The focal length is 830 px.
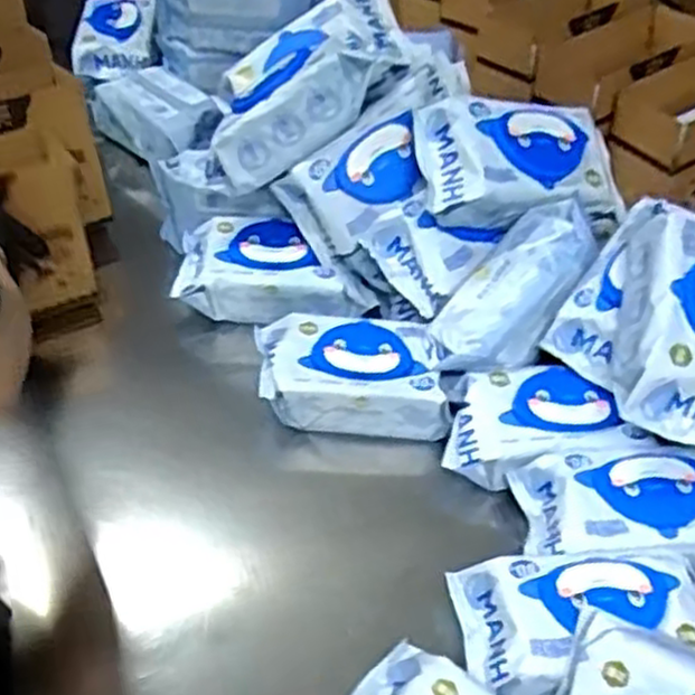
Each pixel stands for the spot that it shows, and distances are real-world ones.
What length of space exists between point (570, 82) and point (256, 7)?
1.263ft

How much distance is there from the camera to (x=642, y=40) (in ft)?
3.592

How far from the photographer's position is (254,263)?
0.890 m

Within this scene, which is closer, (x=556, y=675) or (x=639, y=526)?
(x=556, y=675)

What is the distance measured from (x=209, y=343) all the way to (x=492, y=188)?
349 millimetres

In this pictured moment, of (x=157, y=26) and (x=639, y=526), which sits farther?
(x=157, y=26)

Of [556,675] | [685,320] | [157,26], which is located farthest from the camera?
[157,26]

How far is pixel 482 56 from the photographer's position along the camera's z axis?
112.0 cm

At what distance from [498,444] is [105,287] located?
1.704 feet

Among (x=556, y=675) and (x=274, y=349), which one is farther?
(x=274, y=349)

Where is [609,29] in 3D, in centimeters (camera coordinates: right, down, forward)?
(29.7, -36.1, 107.2)

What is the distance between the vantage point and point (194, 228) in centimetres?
94.6

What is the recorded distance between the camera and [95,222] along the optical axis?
3.147 feet

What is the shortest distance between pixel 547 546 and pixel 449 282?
27.4 cm

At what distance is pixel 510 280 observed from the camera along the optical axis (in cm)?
81.4

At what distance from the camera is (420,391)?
80.1 centimetres

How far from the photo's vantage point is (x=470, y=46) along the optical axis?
43.67 inches

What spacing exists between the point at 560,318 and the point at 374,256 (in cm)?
18.9

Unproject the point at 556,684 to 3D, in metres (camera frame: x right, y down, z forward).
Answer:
(0.159, 0.260, 0.631)

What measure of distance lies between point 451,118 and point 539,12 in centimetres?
38.4

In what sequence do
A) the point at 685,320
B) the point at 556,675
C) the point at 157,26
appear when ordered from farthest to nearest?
the point at 157,26 → the point at 685,320 → the point at 556,675

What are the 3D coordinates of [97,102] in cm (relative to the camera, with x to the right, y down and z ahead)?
(-32.3, -30.8, 108.1)

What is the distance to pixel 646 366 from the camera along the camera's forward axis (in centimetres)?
69.2
